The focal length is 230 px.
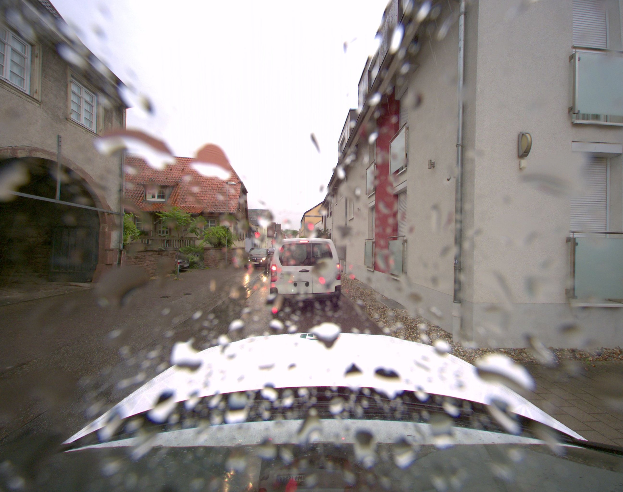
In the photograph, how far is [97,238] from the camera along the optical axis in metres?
8.28

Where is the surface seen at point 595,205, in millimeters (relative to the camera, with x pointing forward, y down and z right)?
(3974, -658, 4769)

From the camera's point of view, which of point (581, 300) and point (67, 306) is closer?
point (581, 300)

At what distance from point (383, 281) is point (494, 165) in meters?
4.59

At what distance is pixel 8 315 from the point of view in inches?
307

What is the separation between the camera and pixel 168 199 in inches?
748

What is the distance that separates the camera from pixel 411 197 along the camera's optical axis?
18.9 ft

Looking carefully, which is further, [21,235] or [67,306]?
[21,235]

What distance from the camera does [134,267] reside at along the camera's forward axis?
31.4 ft

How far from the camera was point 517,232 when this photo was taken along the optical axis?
375 cm

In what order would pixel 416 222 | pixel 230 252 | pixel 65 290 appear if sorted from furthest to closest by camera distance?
1. pixel 230 252
2. pixel 65 290
3. pixel 416 222

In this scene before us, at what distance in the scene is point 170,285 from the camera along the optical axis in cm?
895

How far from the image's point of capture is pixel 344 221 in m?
15.0

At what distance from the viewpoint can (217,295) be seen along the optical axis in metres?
7.52

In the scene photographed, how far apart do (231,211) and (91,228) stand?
1113 centimetres

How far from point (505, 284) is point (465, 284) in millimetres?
561

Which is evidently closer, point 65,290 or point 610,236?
point 610,236

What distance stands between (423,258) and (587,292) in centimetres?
254

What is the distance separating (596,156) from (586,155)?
0.19 meters

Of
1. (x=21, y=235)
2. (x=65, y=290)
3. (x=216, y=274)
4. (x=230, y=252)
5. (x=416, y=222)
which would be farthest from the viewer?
(x=230, y=252)

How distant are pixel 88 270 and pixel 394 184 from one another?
35.2 ft

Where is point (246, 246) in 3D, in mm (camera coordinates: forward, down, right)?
(31873, 256, -9458)

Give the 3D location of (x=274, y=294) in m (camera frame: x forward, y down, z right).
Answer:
(5.45, 1.16, -0.98)
